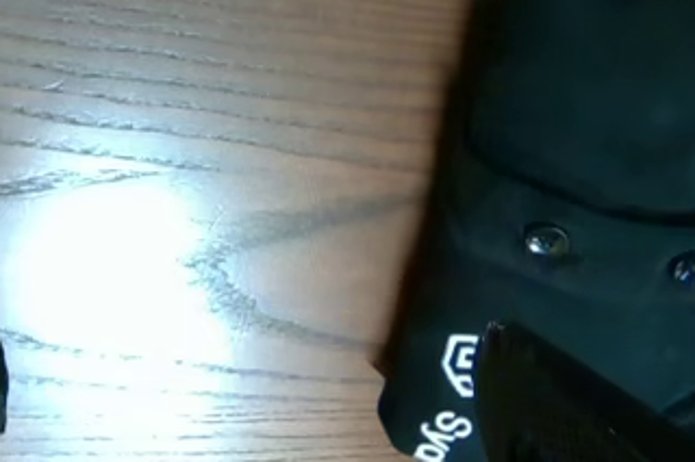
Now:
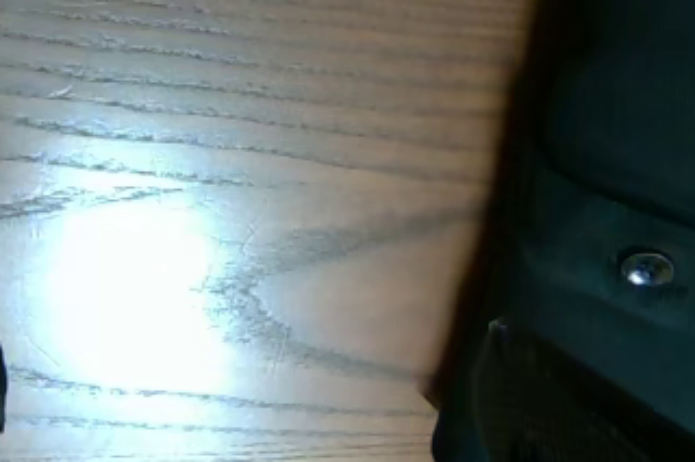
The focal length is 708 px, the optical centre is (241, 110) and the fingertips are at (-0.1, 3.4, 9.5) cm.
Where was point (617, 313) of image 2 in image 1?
[524, 279]
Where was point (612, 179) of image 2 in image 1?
[518, 164]
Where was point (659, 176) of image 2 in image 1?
[556, 162]
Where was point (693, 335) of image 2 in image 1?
[589, 298]
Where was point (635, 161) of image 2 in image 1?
[537, 149]
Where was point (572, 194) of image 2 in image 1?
[486, 177]
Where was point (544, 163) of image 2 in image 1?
[467, 152]
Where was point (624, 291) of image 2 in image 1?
[528, 260]
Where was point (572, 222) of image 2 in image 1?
[486, 201]
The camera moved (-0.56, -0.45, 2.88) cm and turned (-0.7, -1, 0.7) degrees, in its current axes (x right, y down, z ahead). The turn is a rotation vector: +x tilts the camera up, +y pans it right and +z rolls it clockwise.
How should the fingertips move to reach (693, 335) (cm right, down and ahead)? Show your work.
Same point in image 1: (589, 298)
Lens distortion: small
Without the rotation = (589, 298) rotated by (0.7, 1, -0.7) degrees = (606, 286)
Parallax in x = 606 − 693 = -87 px
Pixels from centre = 606 − 241 = 365 px
Depth = (focal length × move right − pixels from centre × move ahead) ÷ parallax = (708 × (-0.56) − 365 × 2.88) ÷ (-87) = (-396.48 − 1051.2) ÷ (-87) = -1447.68 ÷ (-87) = 16.6 cm
Right of the camera ≈ 10.7 cm
Down from the camera ≈ 5.4 cm
From the fingertips = (right, down, depth) − fingertips = (10.7, 5.4, 16.6) − (-0.1, 3.4, 9.5) = (10.8, 2.0, 7.1) cm
Between the fingers? no
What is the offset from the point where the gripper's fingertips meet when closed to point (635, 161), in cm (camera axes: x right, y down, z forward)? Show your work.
Same point in image 1: (537, 149)
Lens distortion: small
Without the rotation = (537, 149) rotated by (0.7, 1, -0.7) degrees = (552, 137)
Parallax in x = 552 − 635 = -83 px
Pixels from centre = 552 − 241 = 311 px
Depth = (focal length × move right − pixels from centre × move ahead) ÷ parallax = (708 × (-0.56) − 311 × 2.88) ÷ (-83) = (-396.48 − 895.68) ÷ (-83) = -1292.16 ÷ (-83) = 15.6 cm
Right of the camera = (x − centre x) × depth ÷ focal length = (635 − 241) × 15.6 ÷ 708 = 8.7 cm
Down from the camera = (y − centre y) × depth ÷ focal length = (161 − 110) × 15.6 ÷ 708 = 1.1 cm
From the fingertips = (right, down, depth) − fingertips = (8.7, 1.1, 15.6) − (-0.1, 3.4, 9.5) = (8.8, -2.3, 6.1) cm
Between the fingers? no
